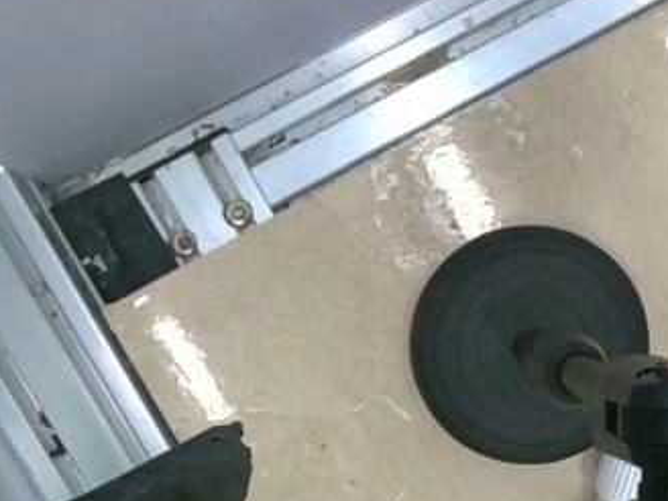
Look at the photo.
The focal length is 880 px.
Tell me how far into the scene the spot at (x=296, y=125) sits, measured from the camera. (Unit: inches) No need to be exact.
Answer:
approximately 17 in
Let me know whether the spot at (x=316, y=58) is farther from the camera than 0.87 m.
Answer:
no
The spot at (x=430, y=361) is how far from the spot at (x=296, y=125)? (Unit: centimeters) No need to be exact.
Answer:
approximately 13 cm
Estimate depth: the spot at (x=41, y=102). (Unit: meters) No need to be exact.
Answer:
approximately 0.38 m
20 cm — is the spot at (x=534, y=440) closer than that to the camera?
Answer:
no
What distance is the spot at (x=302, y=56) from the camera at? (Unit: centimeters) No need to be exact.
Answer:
approximately 45 cm
